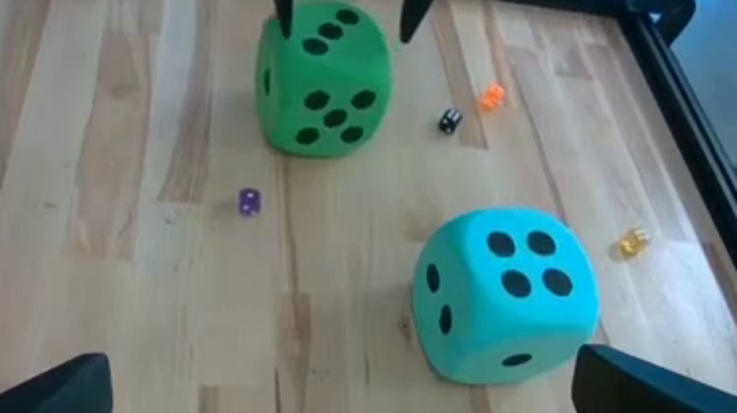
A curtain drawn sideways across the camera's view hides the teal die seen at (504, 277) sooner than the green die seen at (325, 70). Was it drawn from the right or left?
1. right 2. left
1

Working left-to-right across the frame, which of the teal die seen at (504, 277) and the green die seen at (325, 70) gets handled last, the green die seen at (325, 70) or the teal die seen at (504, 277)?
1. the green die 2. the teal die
2

